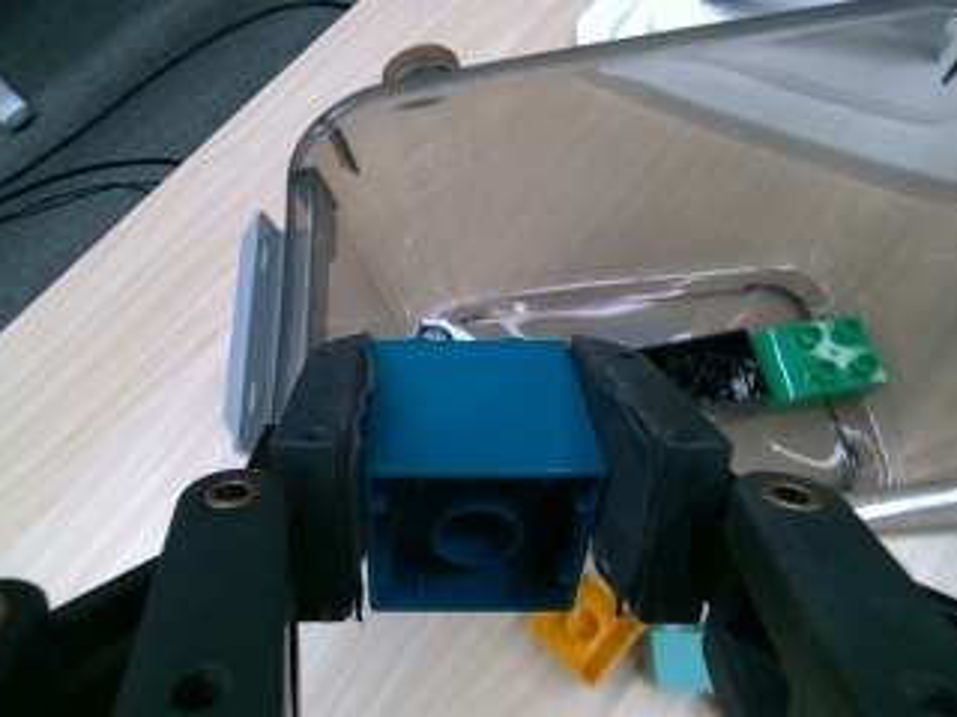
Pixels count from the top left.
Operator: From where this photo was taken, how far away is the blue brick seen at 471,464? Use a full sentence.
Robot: Relative to the camera, the blue brick seen at 471,464 sits at a depth of 83 mm.
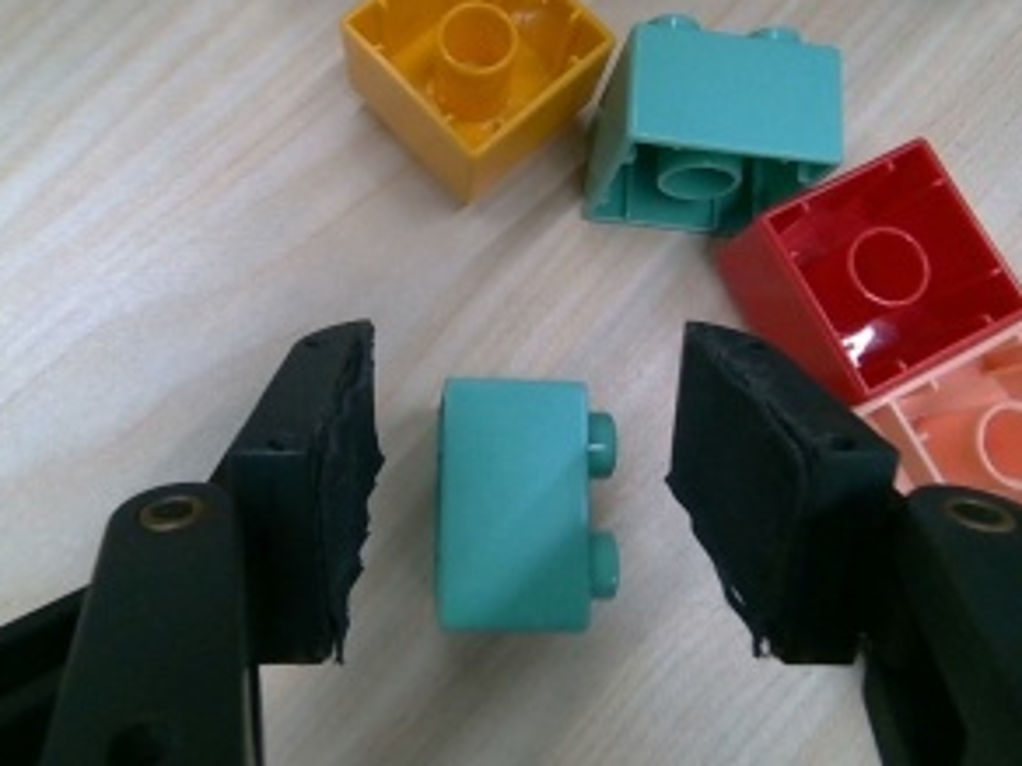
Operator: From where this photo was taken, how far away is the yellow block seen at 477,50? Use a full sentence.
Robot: Relative to the camera, the yellow block seen at 477,50 sits at a depth of 128 mm.
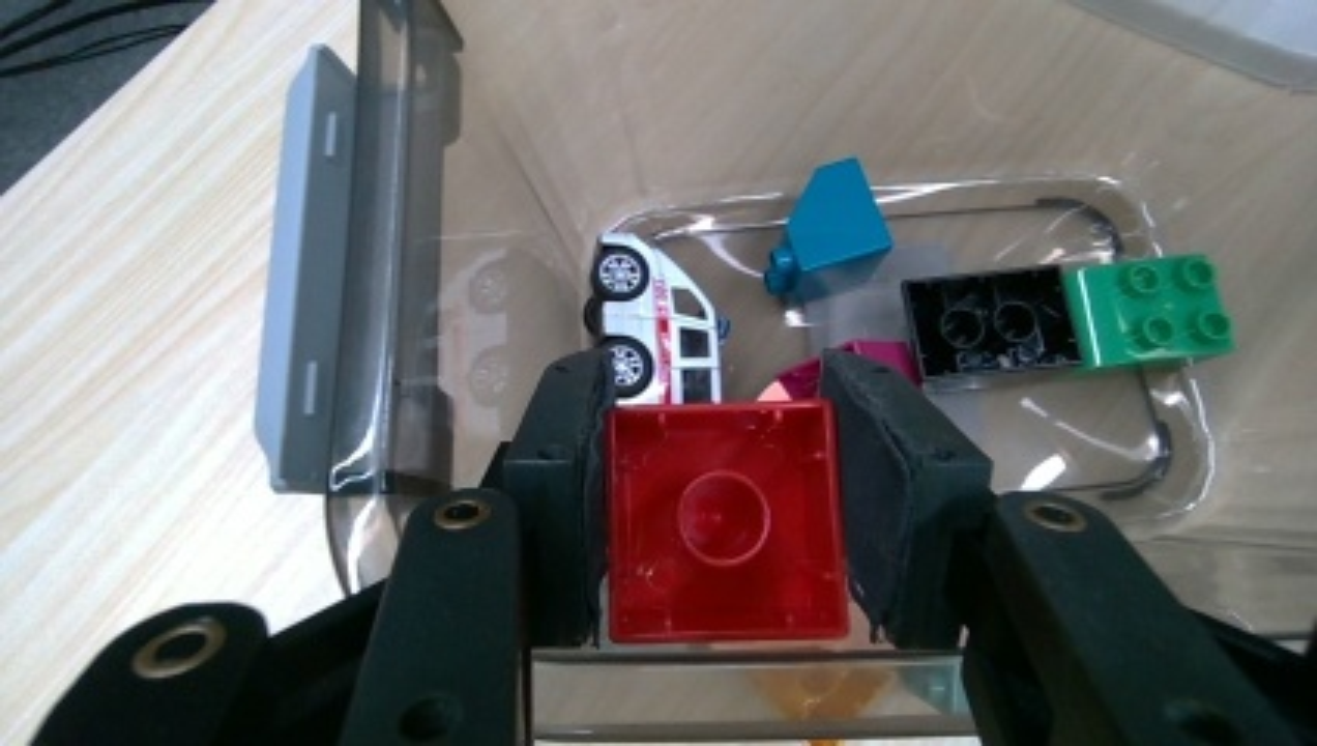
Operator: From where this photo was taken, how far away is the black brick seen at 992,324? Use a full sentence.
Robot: Relative to the camera, the black brick seen at 992,324 sits at a depth of 204 mm.
